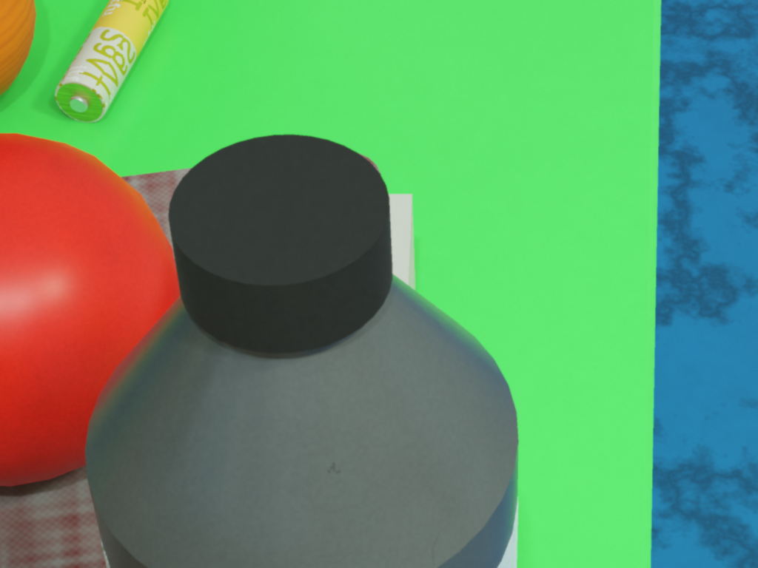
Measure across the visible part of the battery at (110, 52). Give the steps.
Physical size ≈ 1.4 cm
Edges: (86, 39), (132, 65)
Size in pixels = √((132 - 86)² + (65 - 39)²) = 53 px
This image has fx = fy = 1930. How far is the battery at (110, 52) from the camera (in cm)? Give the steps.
Depth = focal length · physical size / size in pixels = 1930 · 1.4 / 53 = 51.0 cm
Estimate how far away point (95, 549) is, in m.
0.414
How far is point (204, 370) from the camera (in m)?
0.269
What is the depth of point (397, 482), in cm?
27.1
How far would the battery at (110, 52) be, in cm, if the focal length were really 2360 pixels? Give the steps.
Depth = focal length · physical size / size in pixels = 2360 · 1.4 / 53 = 62.3 cm
